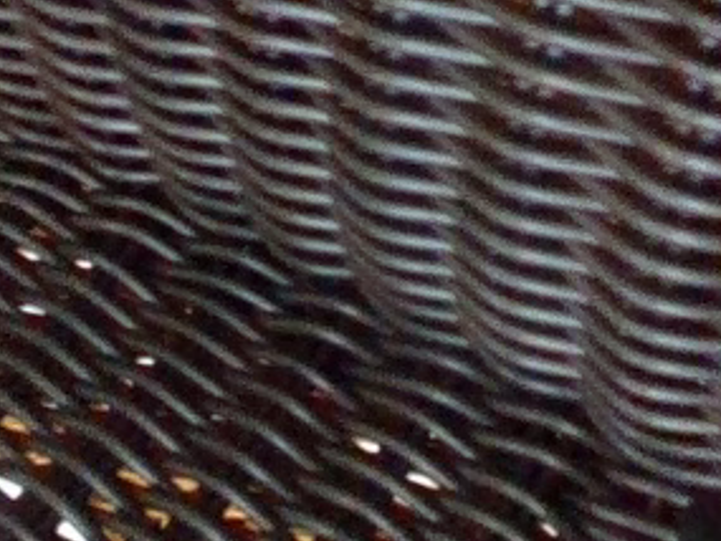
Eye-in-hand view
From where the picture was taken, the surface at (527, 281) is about 25.4 centimeters away.
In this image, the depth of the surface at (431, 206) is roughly 25.8 centimeters.
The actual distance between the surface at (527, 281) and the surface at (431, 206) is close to 2.0 centimeters.
